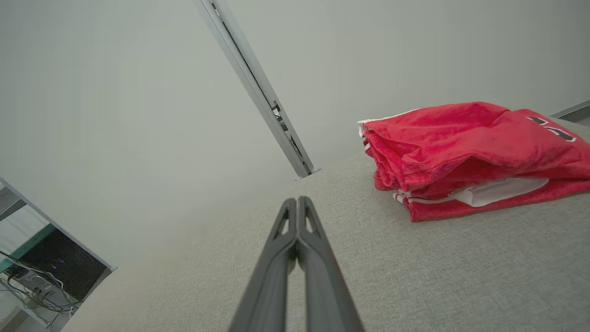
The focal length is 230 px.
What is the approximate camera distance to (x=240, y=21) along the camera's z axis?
1.950 ft

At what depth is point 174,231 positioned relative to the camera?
931 mm

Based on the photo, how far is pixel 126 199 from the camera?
2.811ft

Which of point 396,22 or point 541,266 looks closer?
point 541,266

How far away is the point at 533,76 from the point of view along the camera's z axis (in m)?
0.630

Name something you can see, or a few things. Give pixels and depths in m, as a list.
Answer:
- white panel (497, 192): 0.218 m

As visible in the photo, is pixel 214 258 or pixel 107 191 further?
pixel 107 191

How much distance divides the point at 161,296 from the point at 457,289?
1.385ft

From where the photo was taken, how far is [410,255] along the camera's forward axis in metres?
0.224

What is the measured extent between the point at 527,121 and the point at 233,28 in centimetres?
66.0

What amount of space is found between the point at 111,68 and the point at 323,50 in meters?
0.616

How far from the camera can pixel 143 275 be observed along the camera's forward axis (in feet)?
1.585

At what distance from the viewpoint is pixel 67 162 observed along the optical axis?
0.780m

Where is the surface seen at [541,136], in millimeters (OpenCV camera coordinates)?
(222, -43, 193)

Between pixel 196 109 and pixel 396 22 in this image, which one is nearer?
pixel 396 22

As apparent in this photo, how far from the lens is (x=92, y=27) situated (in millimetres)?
591

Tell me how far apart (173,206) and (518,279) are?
95.2 centimetres

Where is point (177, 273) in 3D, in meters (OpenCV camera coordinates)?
(-0.216, 0.163, 0.414)
